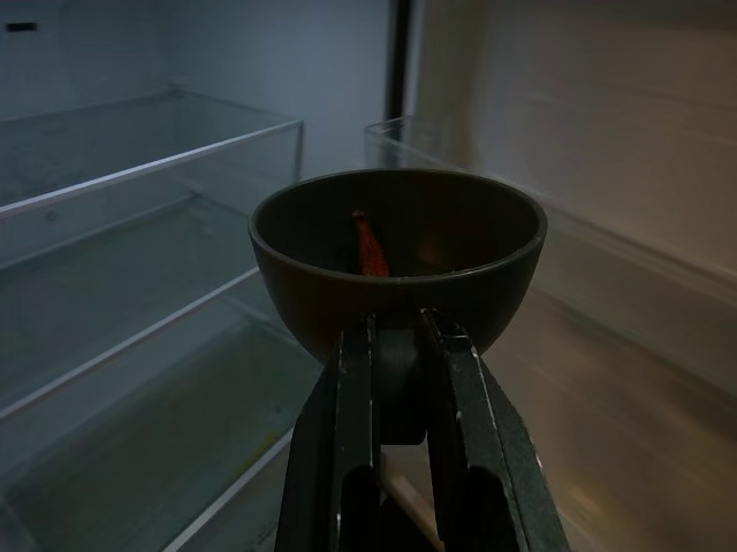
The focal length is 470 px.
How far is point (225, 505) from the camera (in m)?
0.51
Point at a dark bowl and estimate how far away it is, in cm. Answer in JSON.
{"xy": [462, 236], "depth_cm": 17.9}
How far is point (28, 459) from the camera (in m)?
0.57
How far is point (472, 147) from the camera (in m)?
0.43
